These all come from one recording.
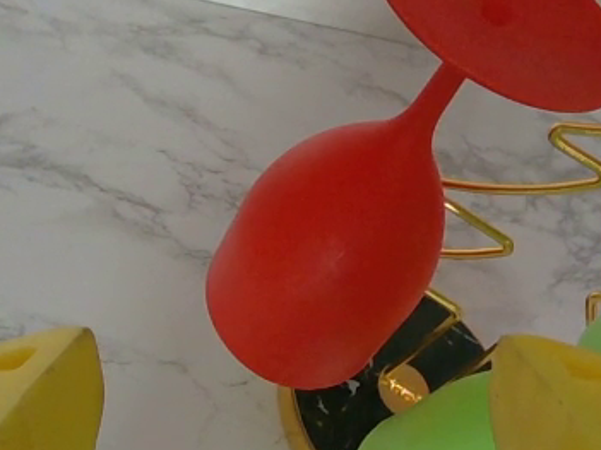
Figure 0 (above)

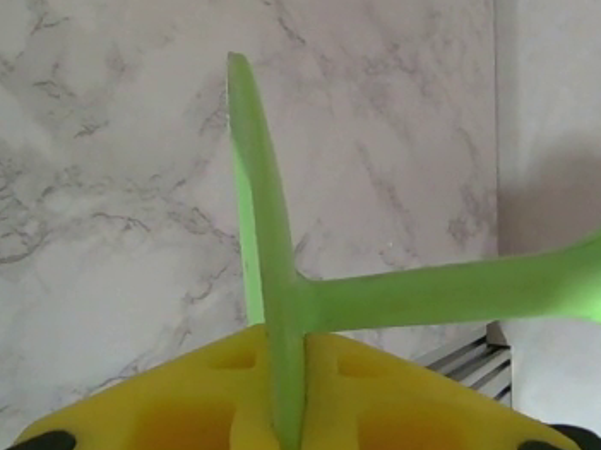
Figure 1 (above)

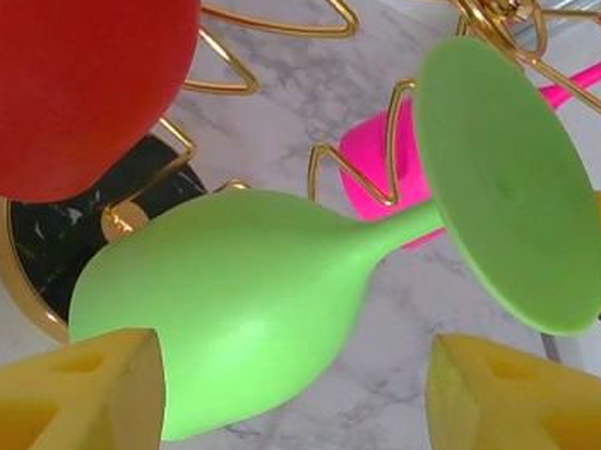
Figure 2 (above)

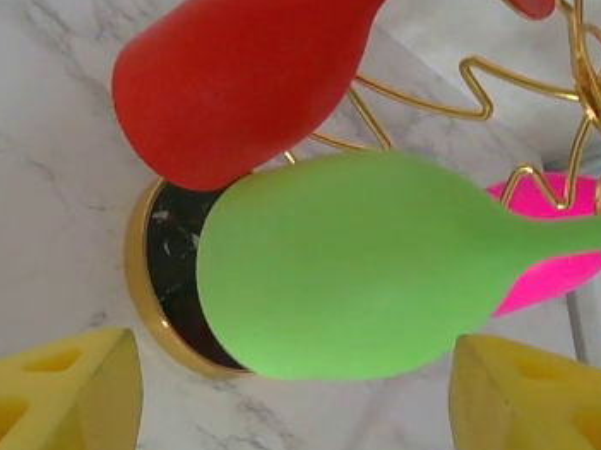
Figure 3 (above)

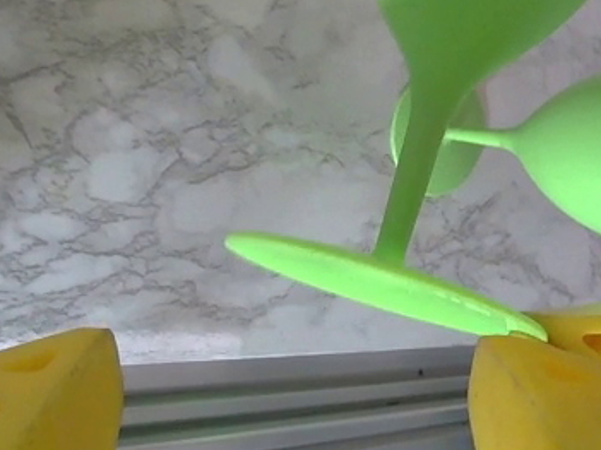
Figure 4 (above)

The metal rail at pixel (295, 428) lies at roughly 36.6 cm from the camera.
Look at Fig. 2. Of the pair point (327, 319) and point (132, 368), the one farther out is point (327, 319).
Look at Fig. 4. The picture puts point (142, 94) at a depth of 28.0 cm.
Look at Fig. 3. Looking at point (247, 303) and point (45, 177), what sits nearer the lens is point (247, 303).
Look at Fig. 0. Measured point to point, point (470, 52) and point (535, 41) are 2.8 cm apart.
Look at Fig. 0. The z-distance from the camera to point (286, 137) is 54.7 cm.
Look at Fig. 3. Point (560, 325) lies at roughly 85.0 cm from the camera.
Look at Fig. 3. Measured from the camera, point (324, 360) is 22.2 cm away.
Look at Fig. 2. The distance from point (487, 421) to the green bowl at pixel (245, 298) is 13.3 cm.
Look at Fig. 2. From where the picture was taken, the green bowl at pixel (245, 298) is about 19.9 cm away.
